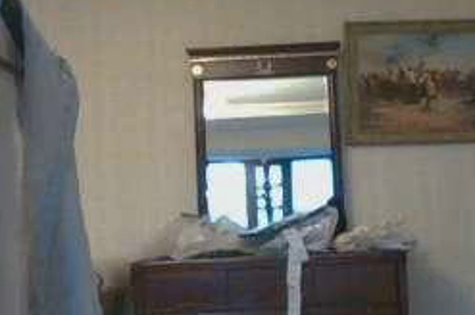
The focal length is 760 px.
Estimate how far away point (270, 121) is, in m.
3.720
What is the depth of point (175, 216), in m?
3.693
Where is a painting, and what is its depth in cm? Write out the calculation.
Position in the image: (427, 79)
Edge pixels: (427, 22), (429, 142)
Span in the image = √((429 − 427)² + (142 − 22)²) = 120 px
True span ≈ 59.7 cm
Depth = focal length × true span / span in the image = 760 × 59.7 / 120 = 378.1 cm
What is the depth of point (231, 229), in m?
3.352
